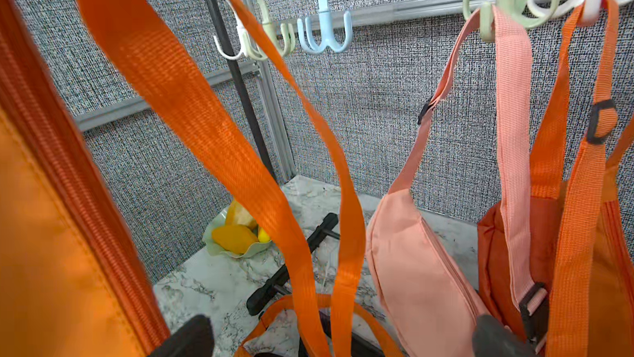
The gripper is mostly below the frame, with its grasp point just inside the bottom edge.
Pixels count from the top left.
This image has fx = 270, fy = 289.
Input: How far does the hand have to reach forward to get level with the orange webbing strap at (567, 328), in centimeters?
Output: Close to 11.0 centimeters.
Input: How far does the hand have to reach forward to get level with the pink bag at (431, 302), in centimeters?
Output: Close to 21.1 centimeters.
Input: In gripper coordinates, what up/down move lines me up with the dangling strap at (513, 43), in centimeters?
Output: Move the gripper 7.9 centimeters up.
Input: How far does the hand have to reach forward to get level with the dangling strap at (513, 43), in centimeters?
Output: Close to 17.2 centimeters.
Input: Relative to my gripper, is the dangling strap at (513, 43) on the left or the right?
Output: Right, judging by the image.
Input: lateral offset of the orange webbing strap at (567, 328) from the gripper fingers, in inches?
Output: Around 8.2 inches to the right.
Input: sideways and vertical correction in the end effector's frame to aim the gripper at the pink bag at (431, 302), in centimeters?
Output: Shift 12.2 centimeters to the right and 23.2 centimeters down.
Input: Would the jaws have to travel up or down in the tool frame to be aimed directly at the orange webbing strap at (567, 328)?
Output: You'd move down.
